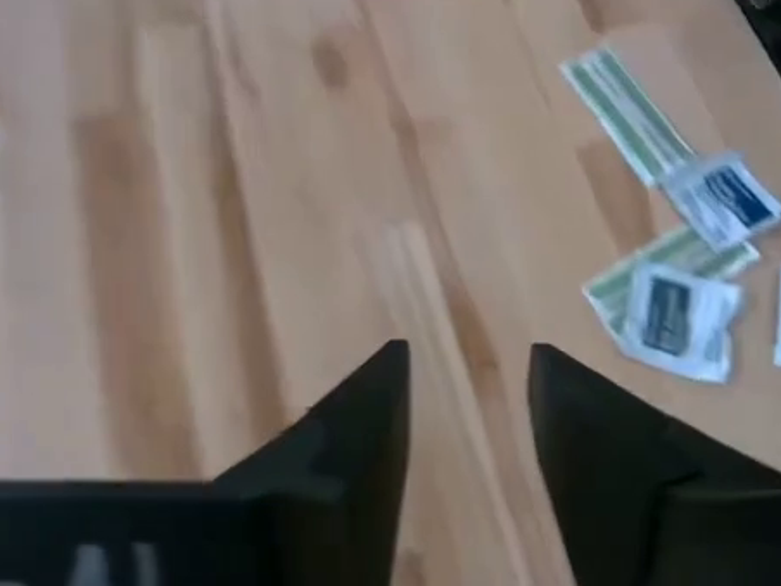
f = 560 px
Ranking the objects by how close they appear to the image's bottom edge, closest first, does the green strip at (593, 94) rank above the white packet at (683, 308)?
No
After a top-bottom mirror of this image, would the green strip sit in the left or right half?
Right
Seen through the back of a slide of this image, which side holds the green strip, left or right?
Left
